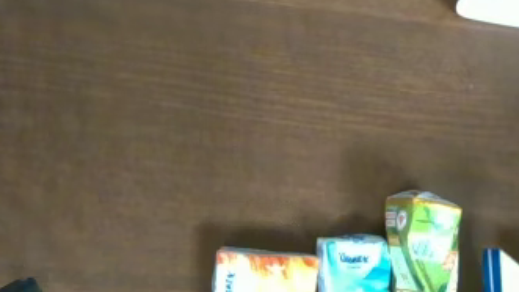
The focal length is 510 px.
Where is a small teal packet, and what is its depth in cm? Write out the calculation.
Location: (353, 280)
Edges: (319, 288), (388, 288)
Span in the image = 388 - 319 = 69 px
True span ~ 5.0 cm
Distance = focal length * true span / span in the image = 510 * 5.0 / 69 = 37.0 cm
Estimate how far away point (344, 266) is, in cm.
36.9
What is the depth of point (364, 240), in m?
0.376
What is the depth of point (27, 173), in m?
0.393
